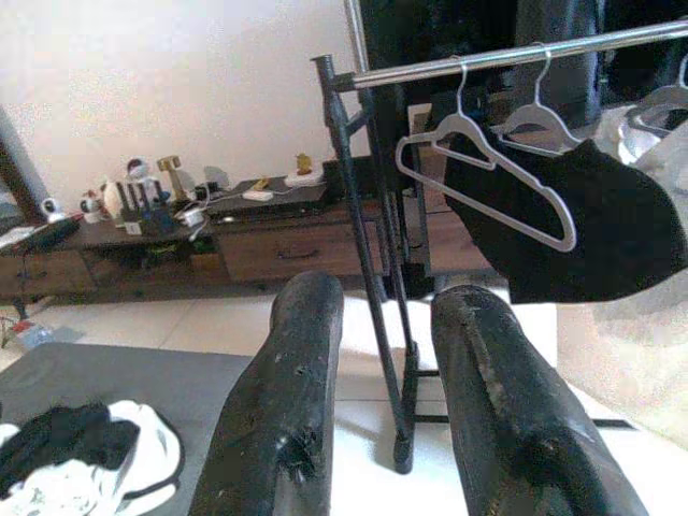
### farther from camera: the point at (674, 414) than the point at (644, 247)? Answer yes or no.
Yes

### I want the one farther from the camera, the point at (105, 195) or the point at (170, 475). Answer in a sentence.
The point at (105, 195) lies farther out.

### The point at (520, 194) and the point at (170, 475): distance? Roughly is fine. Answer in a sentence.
That's roughly 605 mm.

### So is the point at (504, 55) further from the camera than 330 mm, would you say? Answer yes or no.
Yes

